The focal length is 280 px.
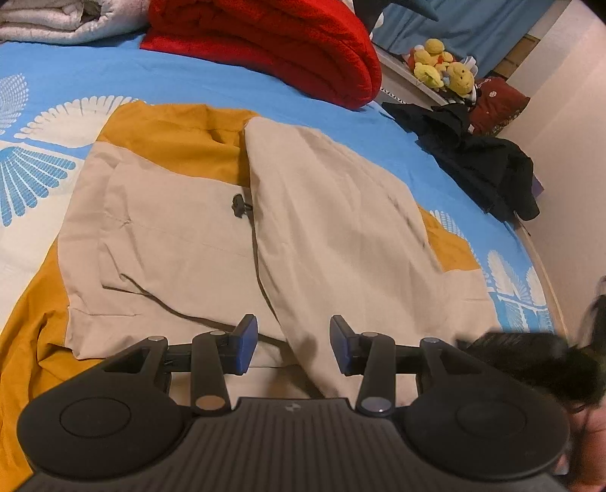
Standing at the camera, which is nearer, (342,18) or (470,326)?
(470,326)

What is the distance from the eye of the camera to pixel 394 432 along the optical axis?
49 millimetres

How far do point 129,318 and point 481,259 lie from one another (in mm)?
653

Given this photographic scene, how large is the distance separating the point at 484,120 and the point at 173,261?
4.883ft

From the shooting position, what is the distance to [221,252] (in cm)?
21.9

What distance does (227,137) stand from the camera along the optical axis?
29.5 centimetres

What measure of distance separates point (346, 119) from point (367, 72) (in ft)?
0.44

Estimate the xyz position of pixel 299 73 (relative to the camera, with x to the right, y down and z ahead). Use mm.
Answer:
(-5, -413, 554)

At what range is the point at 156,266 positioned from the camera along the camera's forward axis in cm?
18.5

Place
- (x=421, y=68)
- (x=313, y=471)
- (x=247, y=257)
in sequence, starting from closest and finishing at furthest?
(x=313, y=471)
(x=247, y=257)
(x=421, y=68)

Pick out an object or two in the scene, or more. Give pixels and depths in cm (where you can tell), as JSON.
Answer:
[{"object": "folded red blanket", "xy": [273, 41], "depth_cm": 47.9}, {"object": "black drawstring toggle", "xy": [239, 206], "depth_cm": 24.2}, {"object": "blue patterned bed cover", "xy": [189, 79], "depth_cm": 41.1}, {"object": "grey-white blanket", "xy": [57, 22]}]

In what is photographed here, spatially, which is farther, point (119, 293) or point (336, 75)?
point (336, 75)

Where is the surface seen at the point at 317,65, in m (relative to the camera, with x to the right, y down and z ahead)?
(0.037, -0.423, 0.535)

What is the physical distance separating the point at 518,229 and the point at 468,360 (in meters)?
1.12

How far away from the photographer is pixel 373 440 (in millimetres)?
47

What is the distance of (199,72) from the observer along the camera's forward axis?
0.44 metres

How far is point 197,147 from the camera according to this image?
0.25m

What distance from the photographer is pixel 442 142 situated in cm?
82.9
